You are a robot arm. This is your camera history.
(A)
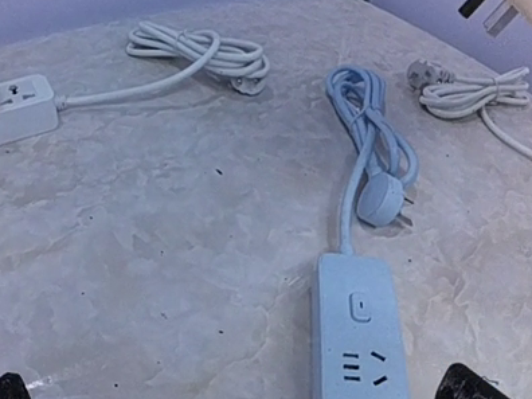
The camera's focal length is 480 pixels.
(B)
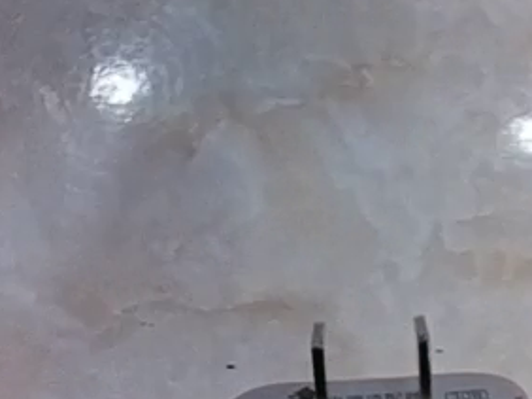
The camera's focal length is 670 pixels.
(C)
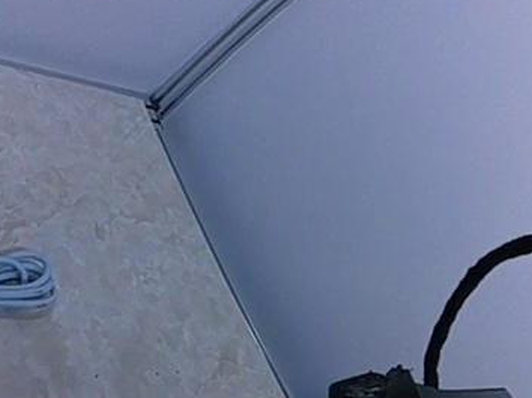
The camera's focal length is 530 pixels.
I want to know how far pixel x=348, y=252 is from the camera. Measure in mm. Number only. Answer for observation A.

288

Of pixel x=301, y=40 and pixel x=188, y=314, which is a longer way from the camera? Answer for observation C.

pixel x=301, y=40

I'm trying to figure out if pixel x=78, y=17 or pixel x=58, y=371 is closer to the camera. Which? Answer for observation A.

pixel x=58, y=371

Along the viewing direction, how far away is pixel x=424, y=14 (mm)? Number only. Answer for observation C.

653

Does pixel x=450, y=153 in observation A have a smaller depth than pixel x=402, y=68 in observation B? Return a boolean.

False

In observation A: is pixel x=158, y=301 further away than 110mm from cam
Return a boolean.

True

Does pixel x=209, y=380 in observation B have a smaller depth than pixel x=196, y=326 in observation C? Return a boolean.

True

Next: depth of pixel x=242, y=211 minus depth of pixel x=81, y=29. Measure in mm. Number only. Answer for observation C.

136

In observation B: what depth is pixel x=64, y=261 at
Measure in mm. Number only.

192

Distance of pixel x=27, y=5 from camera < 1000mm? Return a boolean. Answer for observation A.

True

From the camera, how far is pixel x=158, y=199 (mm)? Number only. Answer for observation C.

684

